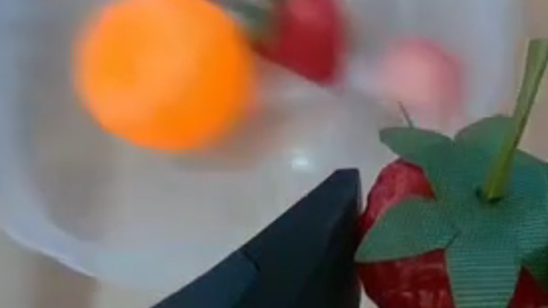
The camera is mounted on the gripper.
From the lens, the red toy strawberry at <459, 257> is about 3 inches away.
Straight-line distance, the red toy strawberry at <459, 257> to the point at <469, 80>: 6 inches.
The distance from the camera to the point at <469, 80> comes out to 8 inches.
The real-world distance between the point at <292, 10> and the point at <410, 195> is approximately 5 inches.
